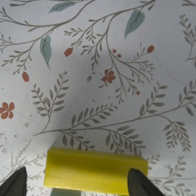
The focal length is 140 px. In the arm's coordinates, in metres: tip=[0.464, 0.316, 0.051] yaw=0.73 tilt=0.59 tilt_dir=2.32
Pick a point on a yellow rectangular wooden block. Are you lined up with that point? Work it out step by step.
Yellow rectangular wooden block: at (96, 170)
Spot straight below the gripper: (80, 165)
Gap right in the image ≈ 0.013 m
Gap up in the image ≈ -0.004 m
Image right, in the arm's axes = (cos(yaw), sin(yaw)) = (cos(0.73), sin(0.73)) = (0.745, 0.667)
Image up, in the arm's axes = (-sin(yaw), cos(yaw)) = (-0.667, 0.745)
Move = gap right * image right + gap up * image up = 0.013 * (0.745, 0.667) + (-0.004) * (-0.667, 0.745) = (0.012, 0.006) m
New position = tip + move = (0.464, 0.316) + (0.012, 0.006) = (0.476, 0.322) m
Distance to move = sqrt(0.012^2 + 0.006^2) = 0.013 m
Lined up (within 0.02 m)? 0.013 < 0.02, so yes
